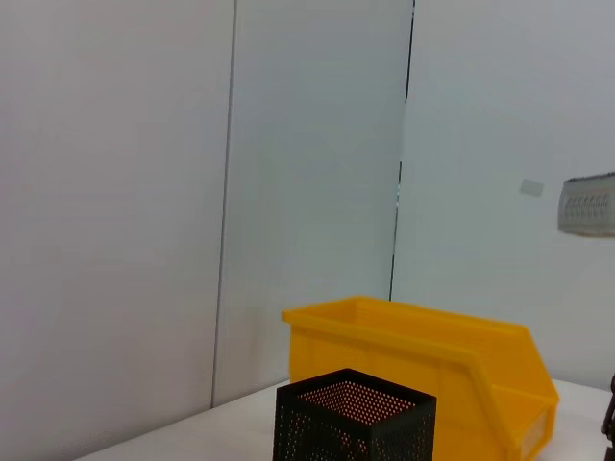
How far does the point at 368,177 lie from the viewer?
2.778 feet

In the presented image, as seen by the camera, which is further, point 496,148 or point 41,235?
point 496,148

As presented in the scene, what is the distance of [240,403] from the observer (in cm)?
63.3

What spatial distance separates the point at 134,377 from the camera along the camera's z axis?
52.7 cm

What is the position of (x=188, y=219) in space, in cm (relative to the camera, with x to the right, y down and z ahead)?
(-10.7, -1.3, 55.9)

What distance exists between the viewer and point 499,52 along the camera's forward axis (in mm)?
854

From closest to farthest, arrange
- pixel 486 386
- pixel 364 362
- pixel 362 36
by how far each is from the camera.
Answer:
1. pixel 486 386
2. pixel 364 362
3. pixel 362 36

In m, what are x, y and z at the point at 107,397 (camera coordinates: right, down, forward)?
(-0.166, 0.141, 0.506)

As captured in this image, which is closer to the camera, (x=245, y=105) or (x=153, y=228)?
(x=153, y=228)

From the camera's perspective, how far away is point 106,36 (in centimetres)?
46.5

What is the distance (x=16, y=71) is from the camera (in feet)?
1.346

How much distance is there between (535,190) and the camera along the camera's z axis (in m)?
0.834

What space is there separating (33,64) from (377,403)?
1.102 feet

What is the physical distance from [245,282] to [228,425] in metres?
0.149

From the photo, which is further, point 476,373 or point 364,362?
point 364,362

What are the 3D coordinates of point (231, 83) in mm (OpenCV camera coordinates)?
(-70, -151, 588)

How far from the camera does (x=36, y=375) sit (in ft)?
1.477

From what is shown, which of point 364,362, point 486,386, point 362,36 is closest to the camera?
point 486,386

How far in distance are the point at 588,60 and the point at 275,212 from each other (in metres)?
0.483

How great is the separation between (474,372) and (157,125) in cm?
33.2

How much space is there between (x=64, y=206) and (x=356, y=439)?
28.2cm

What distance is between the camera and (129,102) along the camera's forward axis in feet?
1.603

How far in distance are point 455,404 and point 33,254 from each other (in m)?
0.336
